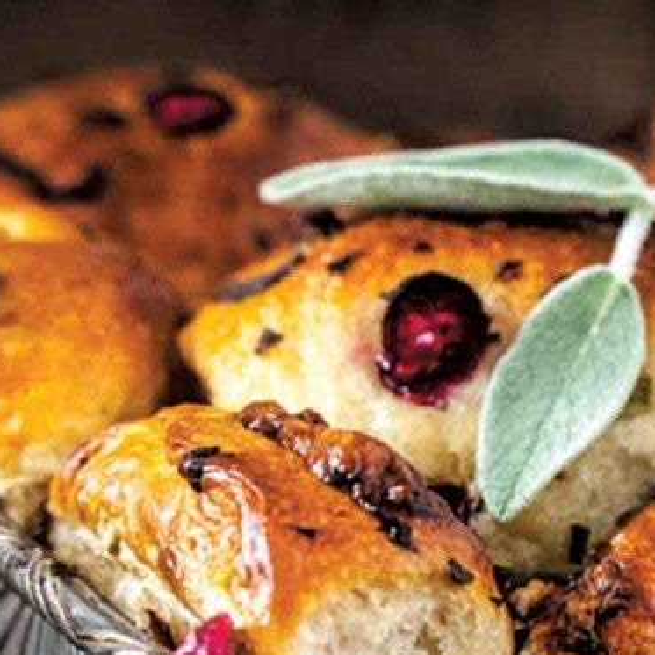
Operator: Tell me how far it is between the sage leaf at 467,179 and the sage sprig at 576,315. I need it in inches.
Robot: The vector from the sage leaf at 467,179 to the sage sprig at 576,315 has a length of 0.8 inches.
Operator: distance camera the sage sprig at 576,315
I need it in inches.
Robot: Along the camera's viewing axis, the sage sprig at 576,315 is 12.3 inches out.
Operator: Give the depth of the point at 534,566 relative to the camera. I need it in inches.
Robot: The image puts the point at 534,566 at a depth of 12.4 inches.
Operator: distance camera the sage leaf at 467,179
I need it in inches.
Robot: The sage leaf at 467,179 is at a depth of 12.8 inches.
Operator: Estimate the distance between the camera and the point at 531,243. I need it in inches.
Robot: The image puts the point at 531,243 at a depth of 12.9 inches.
